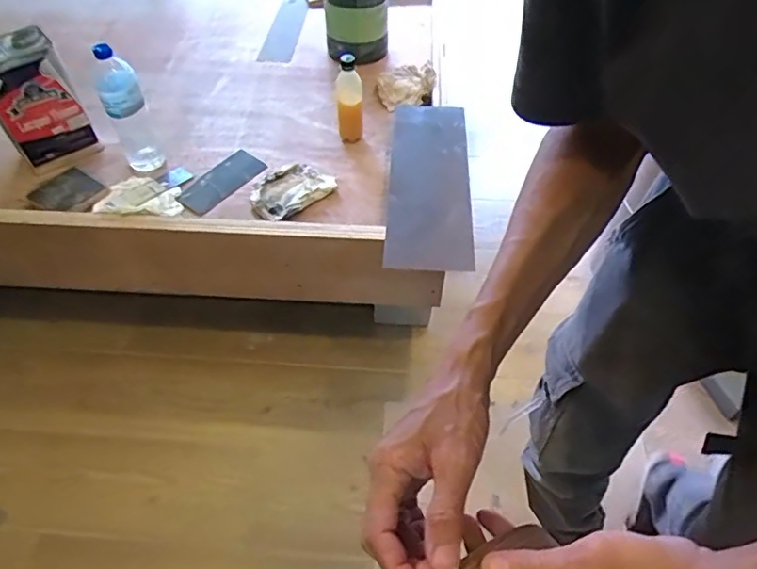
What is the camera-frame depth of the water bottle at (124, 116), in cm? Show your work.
Edges: (102, 42), (147, 174)
Physical size across the view: about 26.5 cm
Apparent size = sqrt((147 - 102)^2 + (174 - 42)^2) = 139 px
Focal length: about 530 px
Depth = focal length * physical size / apparent size = 530 * 26.5 / 139 = 101.0 cm
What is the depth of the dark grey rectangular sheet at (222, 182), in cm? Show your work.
Edges: (184, 207), (254, 156)
Physical size across the view: about 17.8 cm
Apparent size = sqrt((254 - 184)^2 + (207 - 156)^2) = 87 px
Depth = focal length * physical size / apparent size = 530 * 17.8 / 87 = 108.4 cm
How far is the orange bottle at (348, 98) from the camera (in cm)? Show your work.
Edges: (348, 53), (347, 143)
Physical size across the view: about 19.2 cm
Apparent size = sqrt((348 - 347)^2 + (143 - 53)^2) = 90 px
Depth = focal length * physical size / apparent size = 530 * 19.2 / 90 = 113.1 cm
